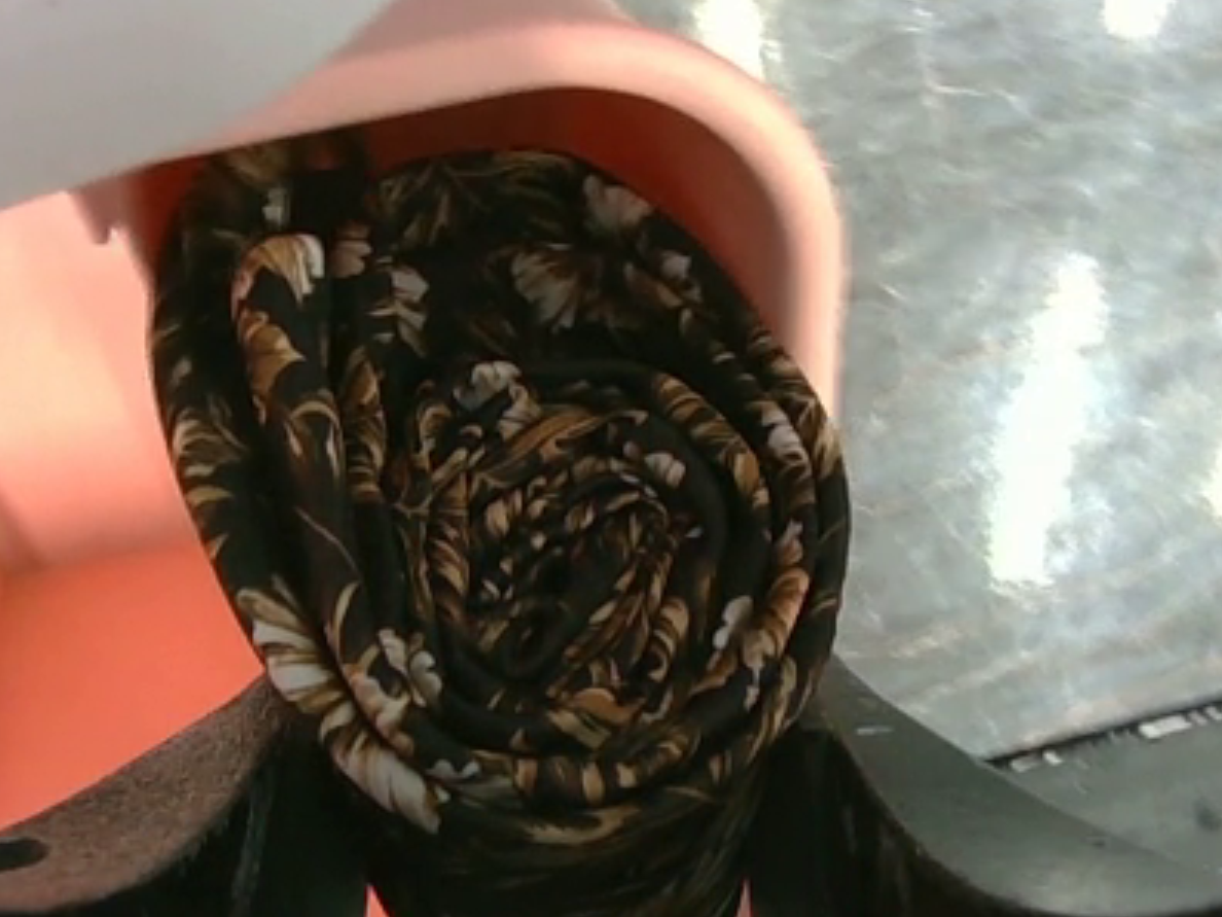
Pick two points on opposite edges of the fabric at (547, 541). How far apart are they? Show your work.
Physical size ≈ 5.2 cm
Endpoints: (274, 678), (820, 405)
Size in pixels = √((820 - 274)² + (678 - 405)²) = 610 px
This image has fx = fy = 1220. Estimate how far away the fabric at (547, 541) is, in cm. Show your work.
Distance = focal length · physical size / size in pixels = 1220 · 5.2 / 610 = 10.4 cm
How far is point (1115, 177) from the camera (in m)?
0.23
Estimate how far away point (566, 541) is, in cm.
10.3
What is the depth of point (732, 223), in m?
0.12
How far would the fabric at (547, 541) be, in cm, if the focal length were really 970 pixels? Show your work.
Distance = focal length · physical size / size in pixels = 970 · 5.2 / 610 = 8.3 cm
